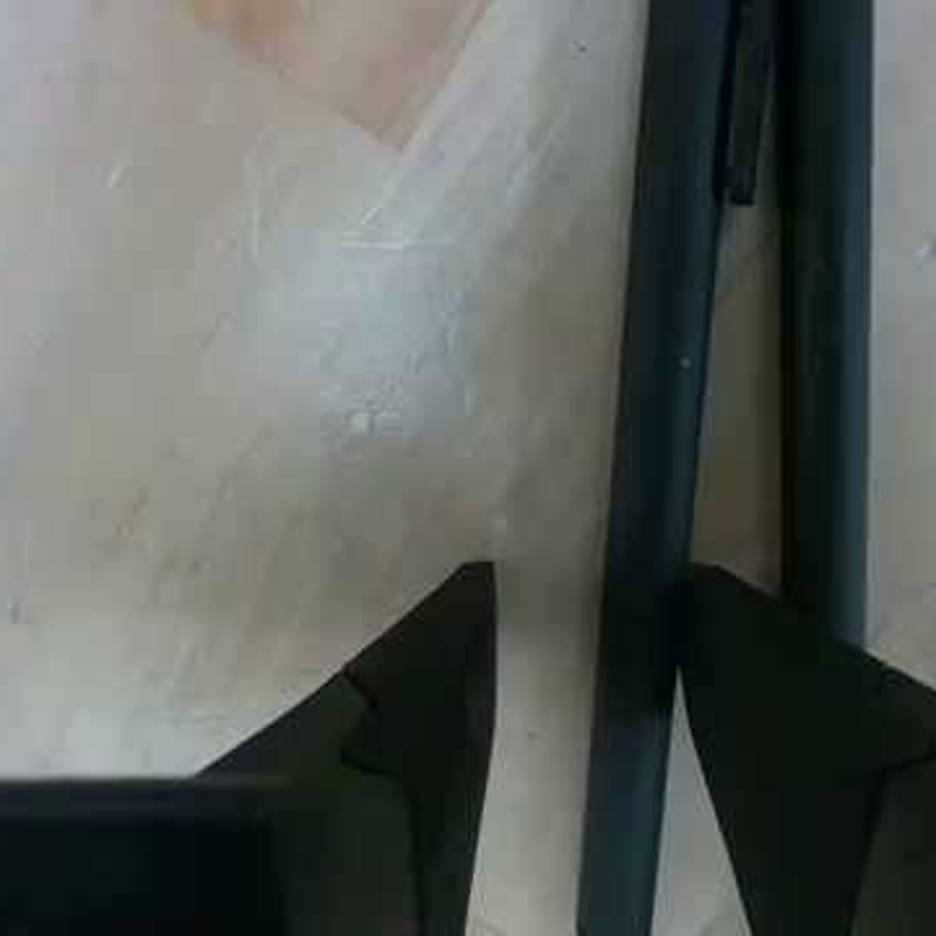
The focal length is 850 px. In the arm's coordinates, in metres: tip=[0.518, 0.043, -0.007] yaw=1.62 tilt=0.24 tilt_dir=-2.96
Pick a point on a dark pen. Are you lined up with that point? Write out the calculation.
Dark pen: at (646, 391)
Spot straight below the gripper: (604, 607)
Gap right in the image ≈ 0.003 m
Gap up in the image ≈ 0.028 m
Image right, in the arm's axes = (cos(yaw), sin(yaw)) = (cos(1.62), sin(1.62)) = (-0.049, 0.999)
Image up, in the arm's axes = (-sin(yaw), cos(yaw)) = (-0.999, -0.049)
Move = gap right × image right + gap up × image up = 0.003 × (-0.049, 0.999) + 0.028 × (-0.999, -0.049) = (-0.028, 0.002) m
Goal = tip + move = (0.518, 0.043) + (-0.028, 0.002) = (0.490, 0.045) m
Length of the move = √((-0.028)² + 0.002²) = 0.028 m
Lined up (within 0.02 m)? 0.028 ≥ 0.02, so no
